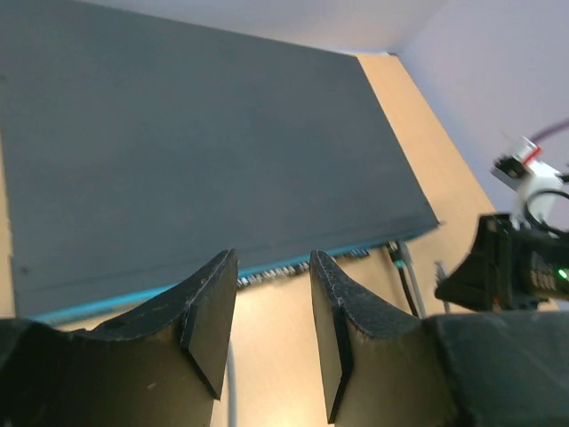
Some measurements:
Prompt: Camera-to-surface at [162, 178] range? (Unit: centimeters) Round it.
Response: 29

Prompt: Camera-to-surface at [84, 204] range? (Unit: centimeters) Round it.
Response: 25

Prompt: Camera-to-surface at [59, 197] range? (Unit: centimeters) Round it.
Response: 25

